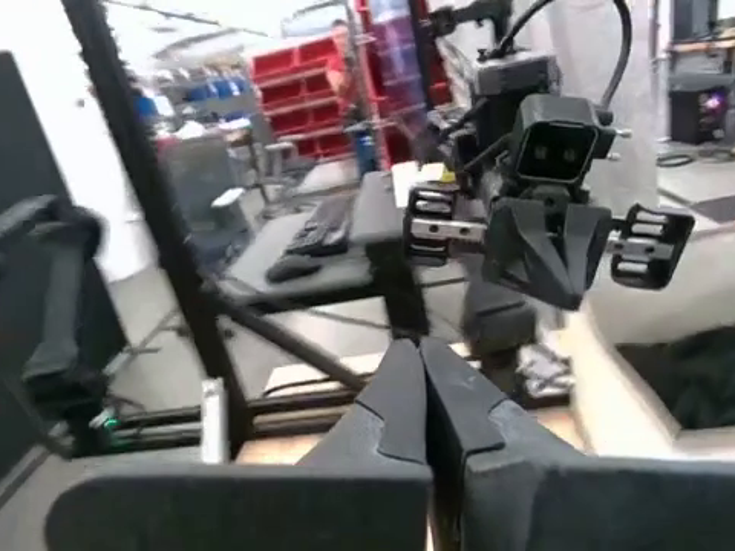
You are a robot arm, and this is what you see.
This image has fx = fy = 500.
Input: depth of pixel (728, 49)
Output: 414.0 centimeters
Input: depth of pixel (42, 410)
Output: 69.4 centimeters
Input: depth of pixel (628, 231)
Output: 33.6 centimeters
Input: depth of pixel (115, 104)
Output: 51.3 centimeters
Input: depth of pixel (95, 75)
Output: 50.2 centimeters
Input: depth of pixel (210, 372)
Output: 65.0 centimeters
